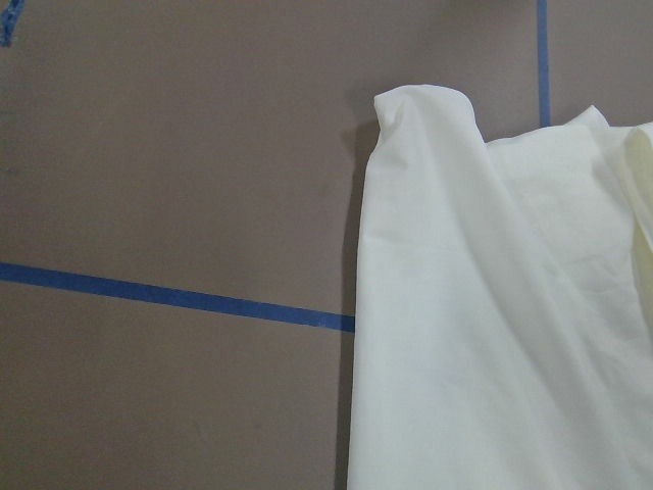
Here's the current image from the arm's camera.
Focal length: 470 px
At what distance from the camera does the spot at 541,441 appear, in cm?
The camera is 30.4 centimeters from the spot at 541,441.

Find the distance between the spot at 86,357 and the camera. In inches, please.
The camera is 10.4 inches from the spot at 86,357.

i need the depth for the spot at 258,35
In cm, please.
The camera is 34.7 centimeters from the spot at 258,35.

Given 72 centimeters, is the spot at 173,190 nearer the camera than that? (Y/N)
Y

